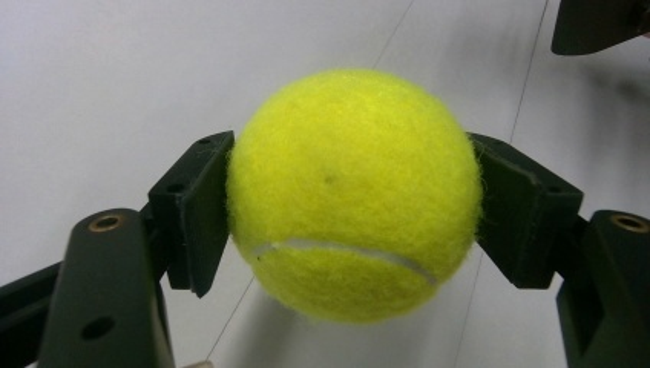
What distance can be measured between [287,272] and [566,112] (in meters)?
0.23

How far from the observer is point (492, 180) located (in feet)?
0.28

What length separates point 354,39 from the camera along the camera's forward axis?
0.738 ft

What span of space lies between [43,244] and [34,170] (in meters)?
0.04

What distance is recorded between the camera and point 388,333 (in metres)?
0.14

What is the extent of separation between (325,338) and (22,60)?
22.3 cm

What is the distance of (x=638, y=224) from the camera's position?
0.07m

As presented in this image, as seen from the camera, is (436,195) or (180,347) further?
(180,347)

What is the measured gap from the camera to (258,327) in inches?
5.37

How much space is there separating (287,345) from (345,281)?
0.09 m

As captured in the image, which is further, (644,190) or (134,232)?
(644,190)

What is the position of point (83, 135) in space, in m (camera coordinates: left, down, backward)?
(0.123, -0.025, -0.169)

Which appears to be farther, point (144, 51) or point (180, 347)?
point (144, 51)

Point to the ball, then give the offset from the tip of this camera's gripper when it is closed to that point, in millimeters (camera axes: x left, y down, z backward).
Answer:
[353, 190], offset (0, 6, 50)

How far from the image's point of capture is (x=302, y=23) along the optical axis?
0.23 m

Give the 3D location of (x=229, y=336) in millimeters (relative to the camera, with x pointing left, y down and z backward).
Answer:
(39, 62, -134)

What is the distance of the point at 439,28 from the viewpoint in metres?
0.24

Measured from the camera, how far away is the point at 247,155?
68 millimetres
